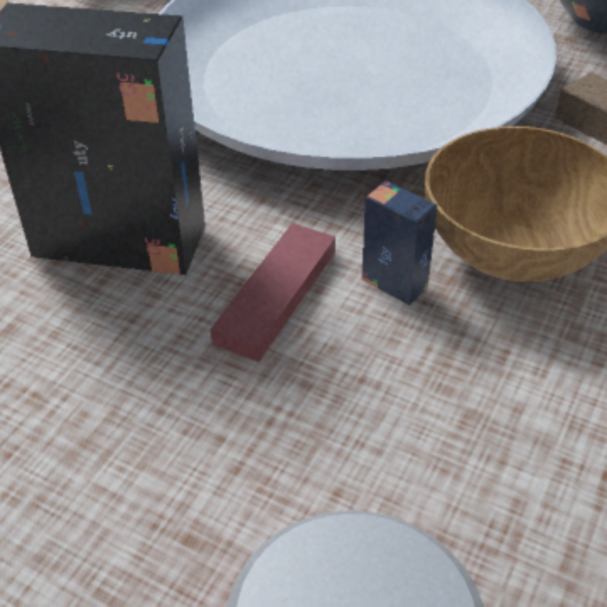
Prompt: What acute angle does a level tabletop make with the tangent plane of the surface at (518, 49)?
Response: 30°

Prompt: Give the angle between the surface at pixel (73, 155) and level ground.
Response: 90°

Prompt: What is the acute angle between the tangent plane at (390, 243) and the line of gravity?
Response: 0°

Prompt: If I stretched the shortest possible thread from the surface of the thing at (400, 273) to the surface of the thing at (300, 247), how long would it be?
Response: 20 millimeters

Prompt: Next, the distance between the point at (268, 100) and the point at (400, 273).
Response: 183 millimeters

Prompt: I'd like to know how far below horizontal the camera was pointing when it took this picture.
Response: 45°

